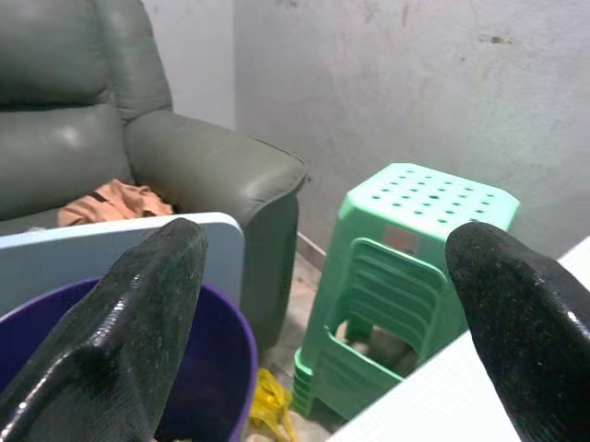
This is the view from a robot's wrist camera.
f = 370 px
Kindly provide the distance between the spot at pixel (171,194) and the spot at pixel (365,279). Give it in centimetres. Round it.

Roughly 48 centimeters

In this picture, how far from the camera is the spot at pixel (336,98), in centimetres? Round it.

Roughly 109 centimeters

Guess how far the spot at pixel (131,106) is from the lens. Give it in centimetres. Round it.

Roughly 103 centimeters

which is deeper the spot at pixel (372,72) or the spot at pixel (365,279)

The spot at pixel (372,72)

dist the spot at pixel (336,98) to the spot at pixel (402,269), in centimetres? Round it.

Roughly 64 centimeters

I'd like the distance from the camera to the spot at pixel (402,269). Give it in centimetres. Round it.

Roughly 63 centimeters

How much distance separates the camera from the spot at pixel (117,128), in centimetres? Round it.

Roughly 100 centimeters

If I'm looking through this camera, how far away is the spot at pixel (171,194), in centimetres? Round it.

Roughly 86 centimeters

